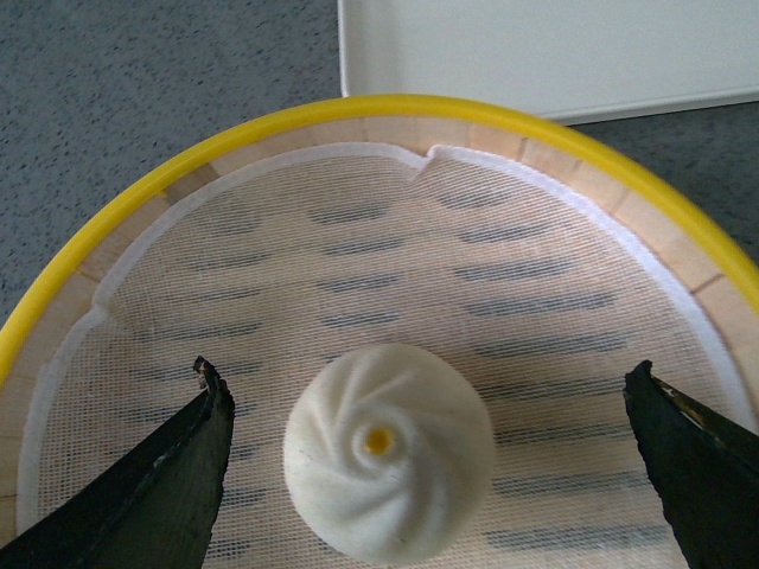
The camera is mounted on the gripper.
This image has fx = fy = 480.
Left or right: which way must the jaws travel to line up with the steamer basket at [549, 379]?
right

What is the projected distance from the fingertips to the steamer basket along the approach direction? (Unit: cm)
3.6 centimeters

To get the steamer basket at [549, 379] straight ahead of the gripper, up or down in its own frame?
down

